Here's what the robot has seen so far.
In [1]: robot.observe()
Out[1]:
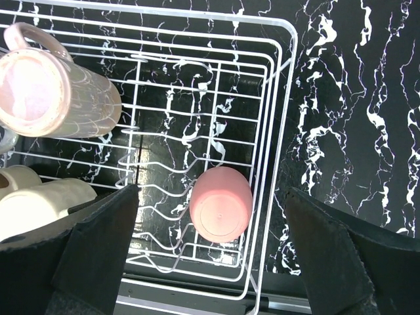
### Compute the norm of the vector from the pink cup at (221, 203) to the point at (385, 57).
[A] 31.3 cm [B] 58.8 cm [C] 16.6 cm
A

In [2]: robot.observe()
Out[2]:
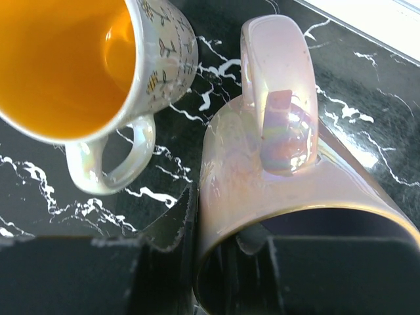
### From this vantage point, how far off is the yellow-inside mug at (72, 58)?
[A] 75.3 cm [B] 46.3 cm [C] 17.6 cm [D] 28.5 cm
C

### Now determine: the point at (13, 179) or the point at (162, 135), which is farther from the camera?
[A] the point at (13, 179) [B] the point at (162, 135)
A

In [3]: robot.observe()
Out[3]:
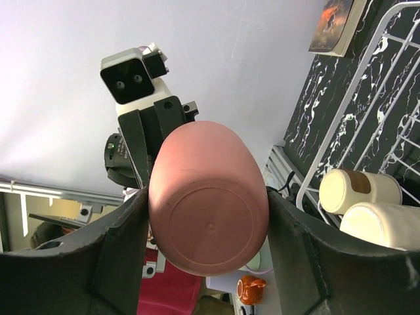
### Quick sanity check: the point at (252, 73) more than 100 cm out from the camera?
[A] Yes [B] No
B

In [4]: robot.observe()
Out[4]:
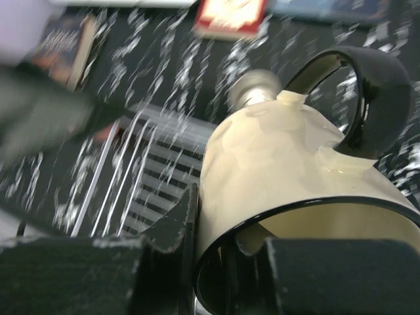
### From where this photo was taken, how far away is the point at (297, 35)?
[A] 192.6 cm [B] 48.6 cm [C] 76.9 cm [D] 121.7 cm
B

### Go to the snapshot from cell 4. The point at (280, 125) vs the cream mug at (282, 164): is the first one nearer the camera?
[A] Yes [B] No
B

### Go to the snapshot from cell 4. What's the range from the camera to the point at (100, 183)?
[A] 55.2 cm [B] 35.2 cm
A

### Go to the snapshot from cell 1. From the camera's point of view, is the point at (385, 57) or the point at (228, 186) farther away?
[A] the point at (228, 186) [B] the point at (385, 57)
B

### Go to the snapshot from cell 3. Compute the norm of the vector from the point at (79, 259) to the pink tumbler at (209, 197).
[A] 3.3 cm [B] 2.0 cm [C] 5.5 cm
C

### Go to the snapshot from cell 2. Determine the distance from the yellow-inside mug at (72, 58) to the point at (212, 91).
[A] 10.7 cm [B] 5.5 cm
A

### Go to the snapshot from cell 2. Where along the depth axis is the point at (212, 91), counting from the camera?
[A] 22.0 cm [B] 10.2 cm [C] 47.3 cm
A

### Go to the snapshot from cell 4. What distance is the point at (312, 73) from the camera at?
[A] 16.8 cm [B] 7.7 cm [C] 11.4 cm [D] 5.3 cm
C

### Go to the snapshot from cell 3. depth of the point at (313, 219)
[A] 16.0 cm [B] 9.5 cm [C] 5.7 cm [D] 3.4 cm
B

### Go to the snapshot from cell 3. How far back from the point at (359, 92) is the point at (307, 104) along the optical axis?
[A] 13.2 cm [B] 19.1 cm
B

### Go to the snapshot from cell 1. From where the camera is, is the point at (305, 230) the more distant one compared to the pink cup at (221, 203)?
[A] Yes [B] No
B

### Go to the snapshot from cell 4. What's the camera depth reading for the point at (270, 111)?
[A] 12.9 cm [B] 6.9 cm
A

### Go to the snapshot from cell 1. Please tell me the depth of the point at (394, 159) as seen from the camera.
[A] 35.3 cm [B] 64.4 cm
A

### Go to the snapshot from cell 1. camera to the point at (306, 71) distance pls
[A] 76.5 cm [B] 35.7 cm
B

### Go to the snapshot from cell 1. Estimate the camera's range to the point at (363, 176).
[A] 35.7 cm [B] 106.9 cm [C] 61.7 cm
A

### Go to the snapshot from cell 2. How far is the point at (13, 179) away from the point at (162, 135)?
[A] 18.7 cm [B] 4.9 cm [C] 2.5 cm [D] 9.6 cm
A

